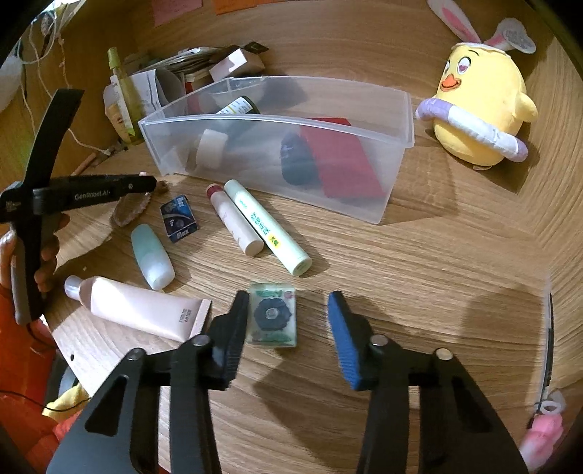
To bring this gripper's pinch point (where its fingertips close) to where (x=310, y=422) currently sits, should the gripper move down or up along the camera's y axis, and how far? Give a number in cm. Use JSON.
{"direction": "down", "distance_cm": 5.4}

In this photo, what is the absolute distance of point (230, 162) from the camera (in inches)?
7.16

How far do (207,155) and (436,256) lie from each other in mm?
210

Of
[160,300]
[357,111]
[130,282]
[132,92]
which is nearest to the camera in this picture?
[160,300]

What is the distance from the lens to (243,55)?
263 millimetres

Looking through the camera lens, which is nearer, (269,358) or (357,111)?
(269,358)

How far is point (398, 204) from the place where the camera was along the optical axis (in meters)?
0.176

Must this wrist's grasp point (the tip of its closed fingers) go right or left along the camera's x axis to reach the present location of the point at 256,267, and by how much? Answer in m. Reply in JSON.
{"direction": "left", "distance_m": 0.022}

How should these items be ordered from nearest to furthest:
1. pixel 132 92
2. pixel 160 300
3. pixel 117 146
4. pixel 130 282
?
pixel 160 300 → pixel 130 282 → pixel 132 92 → pixel 117 146

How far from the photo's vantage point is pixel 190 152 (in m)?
0.193

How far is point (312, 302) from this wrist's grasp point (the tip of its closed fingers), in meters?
0.014

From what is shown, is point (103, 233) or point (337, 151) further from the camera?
point (103, 233)

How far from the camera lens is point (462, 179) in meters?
0.197

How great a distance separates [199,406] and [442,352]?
8.3 cm

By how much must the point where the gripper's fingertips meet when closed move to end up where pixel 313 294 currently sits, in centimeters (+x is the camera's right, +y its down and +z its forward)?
(1.5, -0.5, 0.4)

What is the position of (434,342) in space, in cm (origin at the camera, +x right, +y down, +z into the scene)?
(8.8, 6.0, 10.3)

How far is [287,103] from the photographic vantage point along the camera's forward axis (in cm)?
26.2

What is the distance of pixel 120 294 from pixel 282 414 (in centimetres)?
13.0

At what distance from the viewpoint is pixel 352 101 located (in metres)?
0.225

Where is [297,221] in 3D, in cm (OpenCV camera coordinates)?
(0.8, -1.6, 17.2)

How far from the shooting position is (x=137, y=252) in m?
0.151

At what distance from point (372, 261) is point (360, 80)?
1.085 ft

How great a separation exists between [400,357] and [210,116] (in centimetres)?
18.7

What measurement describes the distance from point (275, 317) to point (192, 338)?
4.7 cm

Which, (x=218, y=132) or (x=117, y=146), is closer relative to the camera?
(x=218, y=132)

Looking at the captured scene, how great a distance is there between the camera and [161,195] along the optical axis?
0.701ft

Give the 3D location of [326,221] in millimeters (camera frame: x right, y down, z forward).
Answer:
(30, -16, 170)
